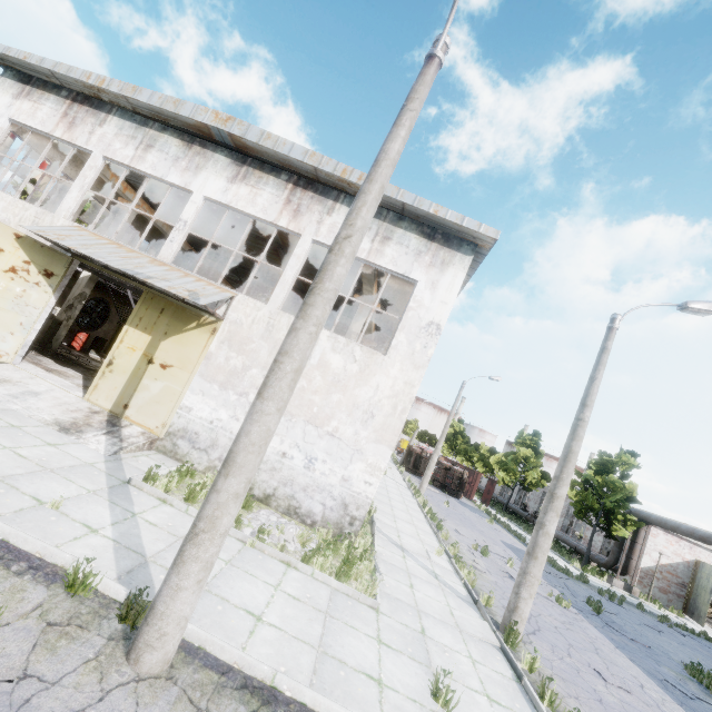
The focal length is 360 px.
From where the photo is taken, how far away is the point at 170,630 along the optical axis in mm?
3883

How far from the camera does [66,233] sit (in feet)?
36.0

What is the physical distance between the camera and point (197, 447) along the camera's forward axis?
10.6m

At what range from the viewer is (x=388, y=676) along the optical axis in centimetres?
543

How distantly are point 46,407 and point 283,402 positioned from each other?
30.6ft

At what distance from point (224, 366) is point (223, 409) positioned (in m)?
1.33

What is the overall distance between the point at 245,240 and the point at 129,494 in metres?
17.0

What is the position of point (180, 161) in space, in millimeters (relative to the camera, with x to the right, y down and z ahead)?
(-6072, -6727, 12336)

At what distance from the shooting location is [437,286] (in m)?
11.2

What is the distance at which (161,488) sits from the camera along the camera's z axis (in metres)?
8.16

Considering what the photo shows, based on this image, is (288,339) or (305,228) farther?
(305,228)

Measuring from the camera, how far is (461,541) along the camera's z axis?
1692 cm

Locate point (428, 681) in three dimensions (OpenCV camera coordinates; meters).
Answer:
(1.18, 5.25, 5.75)

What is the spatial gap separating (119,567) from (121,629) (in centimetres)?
119

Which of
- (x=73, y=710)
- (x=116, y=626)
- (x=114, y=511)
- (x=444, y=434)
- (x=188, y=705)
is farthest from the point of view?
(x=444, y=434)

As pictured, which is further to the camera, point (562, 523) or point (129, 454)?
point (562, 523)

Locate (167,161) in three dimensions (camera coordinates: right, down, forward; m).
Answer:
(-6.55, -6.74, 12.36)

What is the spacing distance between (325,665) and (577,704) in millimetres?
5797

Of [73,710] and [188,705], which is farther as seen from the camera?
[188,705]

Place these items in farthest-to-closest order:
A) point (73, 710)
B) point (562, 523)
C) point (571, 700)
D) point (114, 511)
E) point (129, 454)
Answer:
point (562, 523)
point (129, 454)
point (571, 700)
point (114, 511)
point (73, 710)

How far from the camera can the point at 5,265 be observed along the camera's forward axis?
1068 centimetres

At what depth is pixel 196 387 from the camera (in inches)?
429

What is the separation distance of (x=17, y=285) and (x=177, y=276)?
4.98 m
